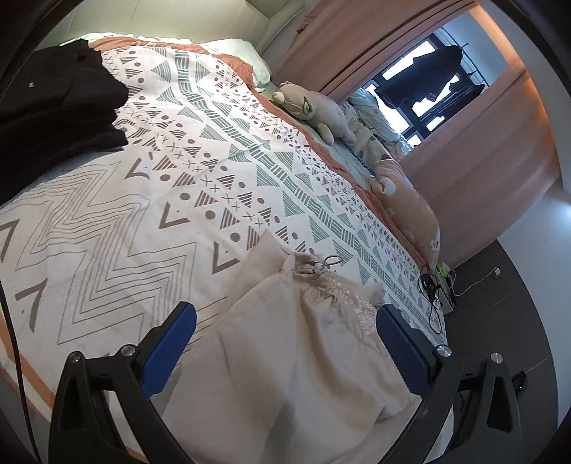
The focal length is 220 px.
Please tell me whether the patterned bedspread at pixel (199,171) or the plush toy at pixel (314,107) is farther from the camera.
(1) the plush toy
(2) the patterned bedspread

1

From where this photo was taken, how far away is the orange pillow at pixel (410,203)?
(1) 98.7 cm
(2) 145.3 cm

1

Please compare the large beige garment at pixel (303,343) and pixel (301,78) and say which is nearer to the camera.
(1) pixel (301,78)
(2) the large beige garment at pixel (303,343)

2

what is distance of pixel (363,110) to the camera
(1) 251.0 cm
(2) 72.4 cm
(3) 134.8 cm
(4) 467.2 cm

3

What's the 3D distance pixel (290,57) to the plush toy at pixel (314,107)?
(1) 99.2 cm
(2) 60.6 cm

2

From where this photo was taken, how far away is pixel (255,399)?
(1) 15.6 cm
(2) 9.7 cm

1

